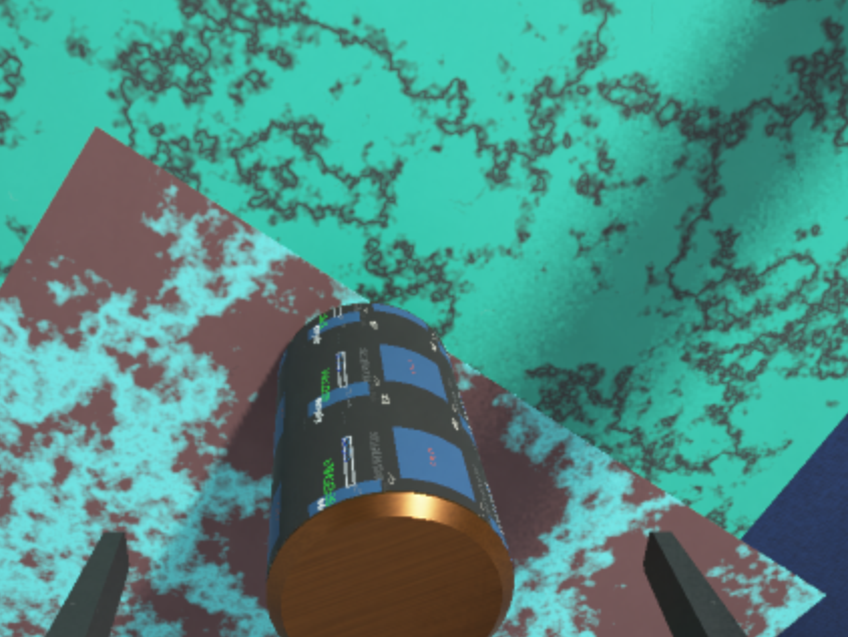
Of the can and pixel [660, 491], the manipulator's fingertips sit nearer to the can.
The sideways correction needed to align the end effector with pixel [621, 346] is 9.9 cm right.
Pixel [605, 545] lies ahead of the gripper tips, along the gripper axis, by 17.3 cm.
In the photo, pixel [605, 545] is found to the right of the gripper.
